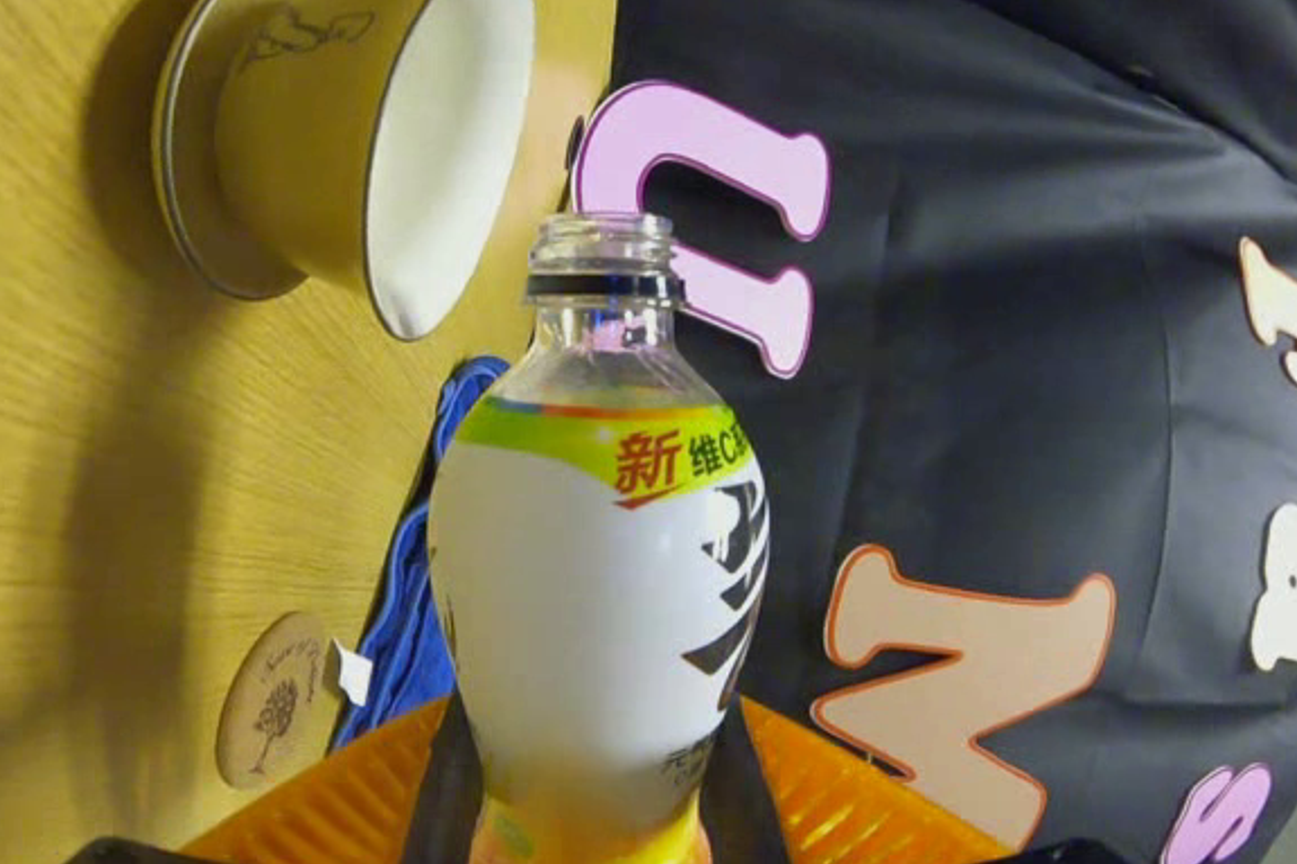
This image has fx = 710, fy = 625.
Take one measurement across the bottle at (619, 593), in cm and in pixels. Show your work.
True size ≈ 5.7 cm
Edges: (436, 593), (759, 593)
Apparent size = 759 - 436 = 323 px
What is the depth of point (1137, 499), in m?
0.65
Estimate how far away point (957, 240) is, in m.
0.80
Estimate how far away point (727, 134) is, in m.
0.72
